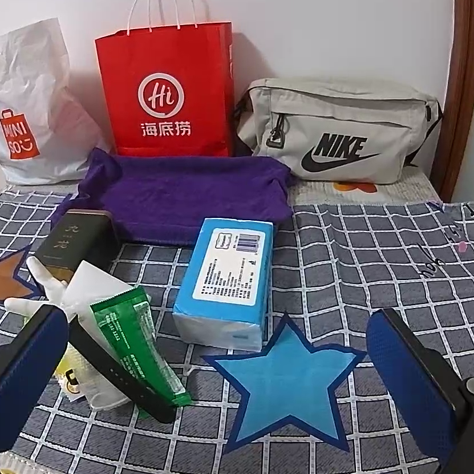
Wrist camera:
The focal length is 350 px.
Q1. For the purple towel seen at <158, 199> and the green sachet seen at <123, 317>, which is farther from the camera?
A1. purple towel

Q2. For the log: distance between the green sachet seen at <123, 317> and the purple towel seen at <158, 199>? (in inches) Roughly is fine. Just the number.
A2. 12

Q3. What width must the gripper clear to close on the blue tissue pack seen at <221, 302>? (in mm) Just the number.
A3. 91

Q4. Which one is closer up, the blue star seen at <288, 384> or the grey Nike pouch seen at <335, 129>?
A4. blue star

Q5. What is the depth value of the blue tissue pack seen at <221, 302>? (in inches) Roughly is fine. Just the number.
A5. 13

